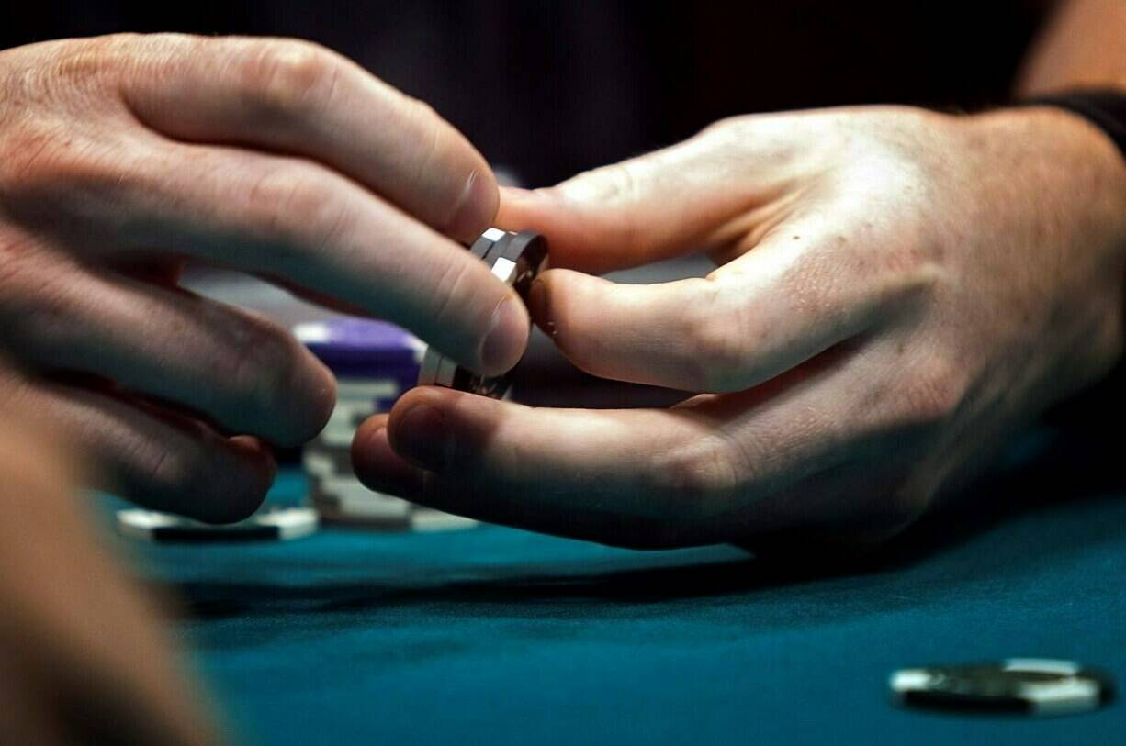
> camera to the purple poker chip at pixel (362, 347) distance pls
0.491 meters
